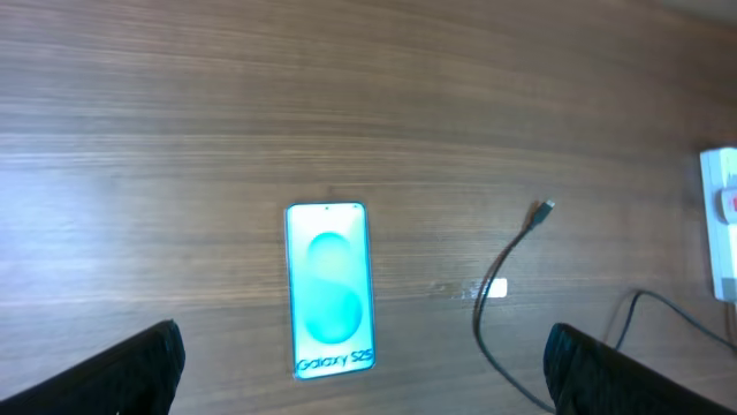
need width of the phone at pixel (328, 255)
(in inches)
My estimate is 2.8 inches.
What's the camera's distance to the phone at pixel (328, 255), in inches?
Depth: 12.6 inches.
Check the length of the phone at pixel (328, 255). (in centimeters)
I make the phone at pixel (328, 255) about 14.3 centimeters.
